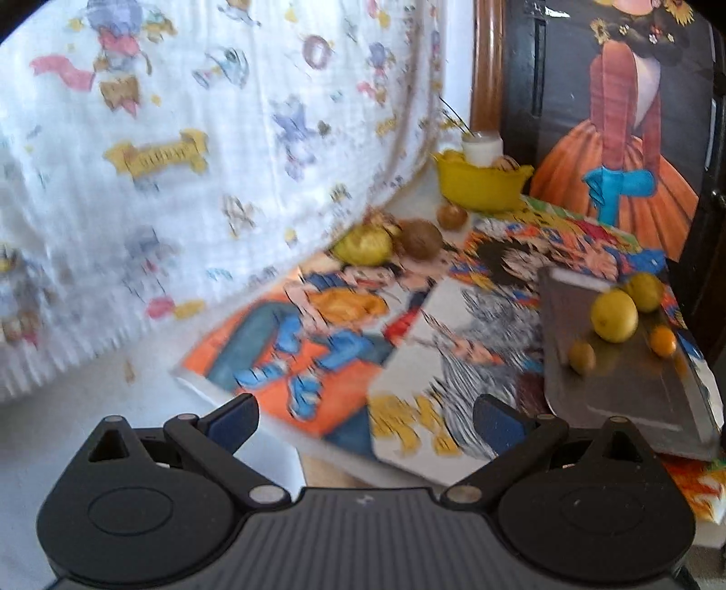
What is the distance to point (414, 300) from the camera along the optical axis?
0.357 m

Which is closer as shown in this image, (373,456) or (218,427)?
(218,427)

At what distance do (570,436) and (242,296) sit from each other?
30.0 cm

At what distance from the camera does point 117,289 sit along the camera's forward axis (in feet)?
0.562

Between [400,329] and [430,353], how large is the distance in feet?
0.139

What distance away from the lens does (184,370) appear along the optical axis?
0.817ft

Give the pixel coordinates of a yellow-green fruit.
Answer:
(365, 245)

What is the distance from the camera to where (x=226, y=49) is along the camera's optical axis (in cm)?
16.2

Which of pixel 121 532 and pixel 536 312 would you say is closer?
pixel 121 532

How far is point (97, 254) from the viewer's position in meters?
0.149

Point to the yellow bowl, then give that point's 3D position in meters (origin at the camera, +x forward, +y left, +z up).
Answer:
[481, 191], at (0.583, -0.219, 0.236)

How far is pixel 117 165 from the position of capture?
0.138m

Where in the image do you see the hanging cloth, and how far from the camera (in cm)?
[182,159], 17.5 cm

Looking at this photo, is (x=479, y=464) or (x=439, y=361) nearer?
(x=479, y=464)

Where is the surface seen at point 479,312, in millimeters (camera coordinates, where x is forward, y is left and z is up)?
(333, -116, 3)

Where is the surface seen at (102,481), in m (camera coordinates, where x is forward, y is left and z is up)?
(0.050, 0.058, -0.037)

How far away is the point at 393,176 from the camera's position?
49.3 centimetres

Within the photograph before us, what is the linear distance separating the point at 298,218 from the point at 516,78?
89.4 cm

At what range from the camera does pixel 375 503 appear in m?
0.058

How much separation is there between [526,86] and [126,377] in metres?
1.096
